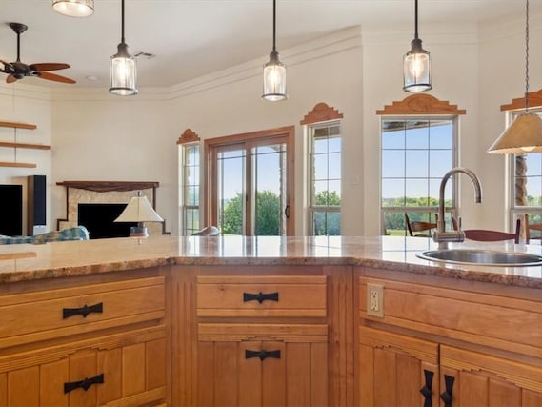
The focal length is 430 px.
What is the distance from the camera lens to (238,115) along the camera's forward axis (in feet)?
19.4

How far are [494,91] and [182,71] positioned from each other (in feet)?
13.1

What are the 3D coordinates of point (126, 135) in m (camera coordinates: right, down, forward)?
(-2.35, -1.10, 6.98)

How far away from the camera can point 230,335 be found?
1660 millimetres

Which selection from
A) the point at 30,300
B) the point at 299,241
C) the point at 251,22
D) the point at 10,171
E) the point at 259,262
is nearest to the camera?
the point at 30,300

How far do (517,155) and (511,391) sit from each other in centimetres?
370

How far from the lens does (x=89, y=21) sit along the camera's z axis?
436 centimetres

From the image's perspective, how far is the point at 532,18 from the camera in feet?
13.6

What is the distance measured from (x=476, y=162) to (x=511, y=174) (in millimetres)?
344

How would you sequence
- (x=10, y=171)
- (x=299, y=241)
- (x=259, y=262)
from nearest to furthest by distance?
(x=259, y=262)
(x=299, y=241)
(x=10, y=171)

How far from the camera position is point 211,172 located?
21.1ft

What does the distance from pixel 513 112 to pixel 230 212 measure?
3.69 m

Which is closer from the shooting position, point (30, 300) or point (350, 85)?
point (30, 300)

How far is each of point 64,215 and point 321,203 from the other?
4.25 metres

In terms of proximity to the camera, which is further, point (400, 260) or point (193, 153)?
point (193, 153)

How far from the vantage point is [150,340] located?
1.61 m

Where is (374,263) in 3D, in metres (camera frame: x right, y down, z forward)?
(0.37, 0.22, 1.56)

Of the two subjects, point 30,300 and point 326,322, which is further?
point 326,322

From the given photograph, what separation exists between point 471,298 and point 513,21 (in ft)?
12.9

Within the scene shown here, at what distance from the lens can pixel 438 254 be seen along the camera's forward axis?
1.81 metres

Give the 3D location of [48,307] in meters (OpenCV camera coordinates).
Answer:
(-0.72, 0.33, 1.38)

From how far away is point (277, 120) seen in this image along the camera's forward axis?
215 inches

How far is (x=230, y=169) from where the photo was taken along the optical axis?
622cm
